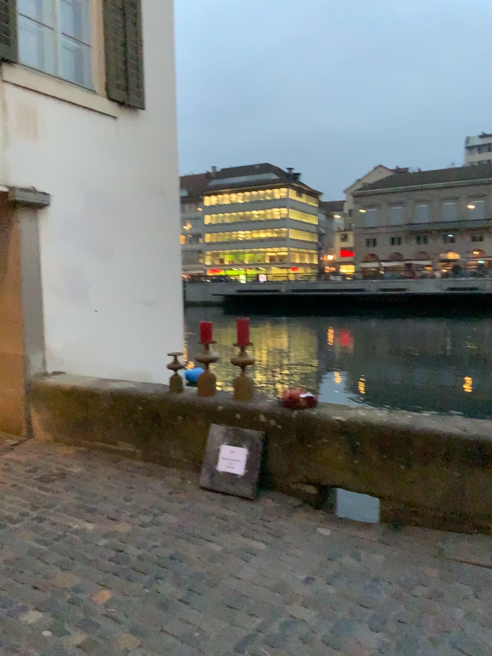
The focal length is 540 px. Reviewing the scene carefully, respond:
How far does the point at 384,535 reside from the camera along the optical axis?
313 cm

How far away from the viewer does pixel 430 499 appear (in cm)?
325

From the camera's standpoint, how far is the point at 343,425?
3512 mm

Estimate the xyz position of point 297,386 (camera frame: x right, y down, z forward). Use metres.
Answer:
(0.38, 0.48, 3.93)

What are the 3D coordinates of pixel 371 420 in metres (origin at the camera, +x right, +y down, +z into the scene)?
(0.81, 0.64, 3.49)

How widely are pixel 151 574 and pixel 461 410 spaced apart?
2.14 meters

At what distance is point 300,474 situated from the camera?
12.1 ft

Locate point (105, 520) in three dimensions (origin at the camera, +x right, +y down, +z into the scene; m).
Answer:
(-0.85, 1.21, 3.28)

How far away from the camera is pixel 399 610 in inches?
92.8

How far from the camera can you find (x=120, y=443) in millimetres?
4473

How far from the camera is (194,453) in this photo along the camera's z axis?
4105mm

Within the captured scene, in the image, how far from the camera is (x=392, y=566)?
278cm

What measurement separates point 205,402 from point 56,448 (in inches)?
58.4

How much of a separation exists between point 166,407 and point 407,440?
6.14ft

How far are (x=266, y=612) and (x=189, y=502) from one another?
1.34 m

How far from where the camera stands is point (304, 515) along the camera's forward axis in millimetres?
3436

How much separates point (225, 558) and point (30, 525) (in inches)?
48.0
